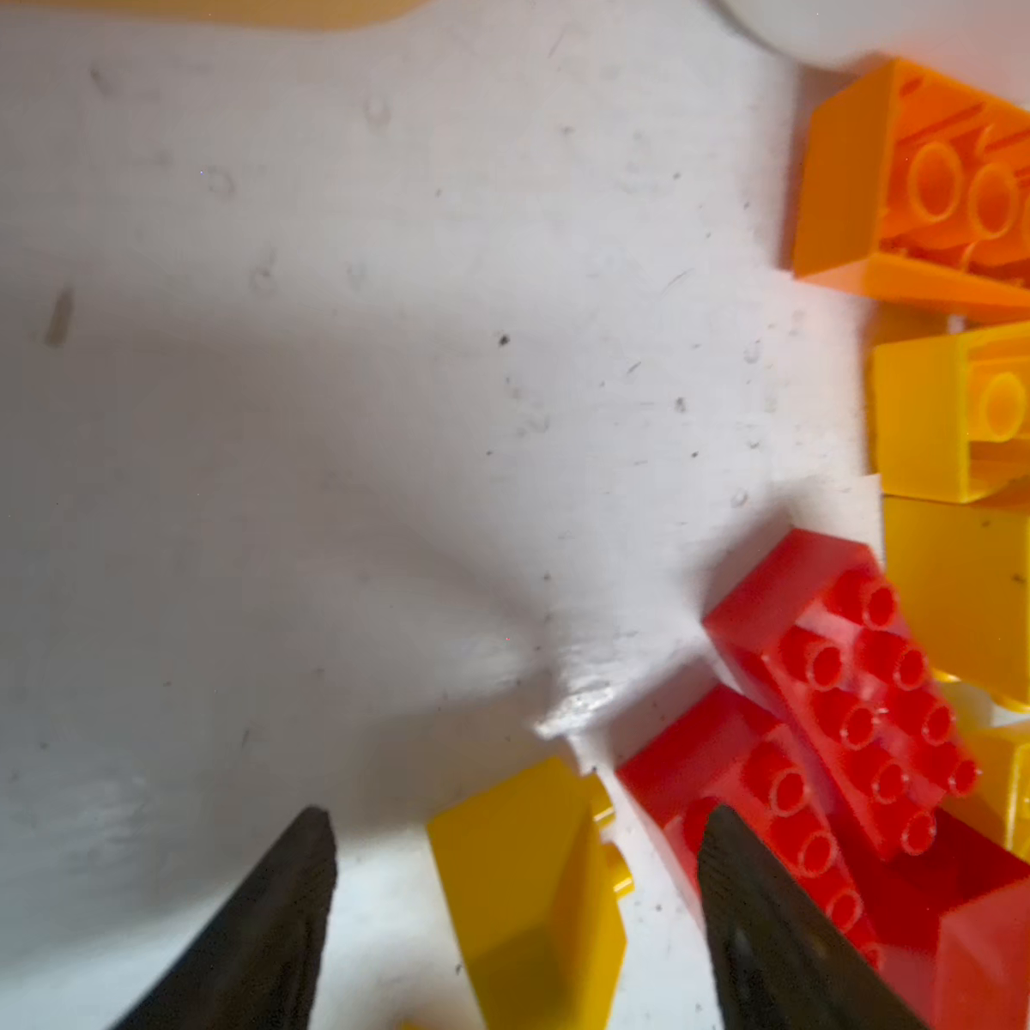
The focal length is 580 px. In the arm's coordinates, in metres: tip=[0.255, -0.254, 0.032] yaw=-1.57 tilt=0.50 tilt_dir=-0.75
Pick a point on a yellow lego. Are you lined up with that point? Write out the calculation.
Yellow lego: pixel (522, 901)
Going straight down, the gripper lands at: (478, 767)
Gap right in the picture ≈ 0.000 m
Gap up in the picture ≈ -0.008 m
Picture right, in the arm's axes = (cos(yaw), sin(yaw)) = (cos(-1.57), sin(-1.57)) = (0.001, -1.000)
Picture up, in the arm's axes = (-sin(yaw), cos(yaw)) = (1.000, 0.001)
Move = gap right * picture right + gap up * picture up = 0.000 * (0.001, -1.000) + (-0.008) * (1.000, 0.001) = (-0.008, 0.000) m
Target = tip + move = (0.255, -0.254) + (-0.008, 0.000) = (0.247, -0.254) m
Distance to move = sqrt((-0.008)^2 + 0.000^2) = 0.008 m
Lined up (within 0.02 m)? 0.008 < 0.02, so yes
